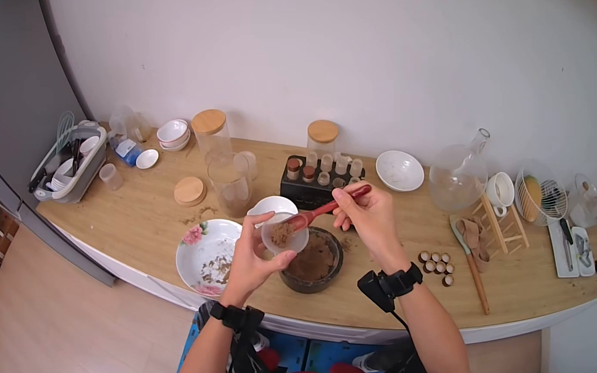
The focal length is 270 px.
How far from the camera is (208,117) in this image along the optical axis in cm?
71.0

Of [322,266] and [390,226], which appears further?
[322,266]

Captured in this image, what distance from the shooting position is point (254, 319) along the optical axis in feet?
1.358

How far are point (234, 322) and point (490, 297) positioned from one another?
0.626 meters

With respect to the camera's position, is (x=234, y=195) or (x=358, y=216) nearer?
(x=358, y=216)

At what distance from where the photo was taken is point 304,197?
689mm

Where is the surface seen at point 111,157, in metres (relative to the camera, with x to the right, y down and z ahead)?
(-0.687, -0.092, 0.803)

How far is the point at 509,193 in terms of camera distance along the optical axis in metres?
0.625

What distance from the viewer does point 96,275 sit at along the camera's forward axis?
1.053 metres

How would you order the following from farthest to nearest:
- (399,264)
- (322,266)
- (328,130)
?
(328,130)
(322,266)
(399,264)

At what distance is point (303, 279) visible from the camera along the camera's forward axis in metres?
0.521

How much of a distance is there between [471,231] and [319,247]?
1.433 ft

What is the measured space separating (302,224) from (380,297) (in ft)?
0.556

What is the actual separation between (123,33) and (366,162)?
192.1cm

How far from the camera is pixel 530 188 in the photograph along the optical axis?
0.645 m

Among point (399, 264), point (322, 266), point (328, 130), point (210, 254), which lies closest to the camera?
point (399, 264)

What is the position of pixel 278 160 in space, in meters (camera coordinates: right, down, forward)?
(-0.061, -0.081, 0.828)

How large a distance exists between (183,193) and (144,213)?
13.9cm

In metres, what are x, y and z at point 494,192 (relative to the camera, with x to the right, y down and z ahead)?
(0.577, 0.032, 0.633)

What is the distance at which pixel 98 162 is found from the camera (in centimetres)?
74.8

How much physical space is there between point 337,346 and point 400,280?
34.04 inches

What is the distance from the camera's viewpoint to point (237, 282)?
0.382m
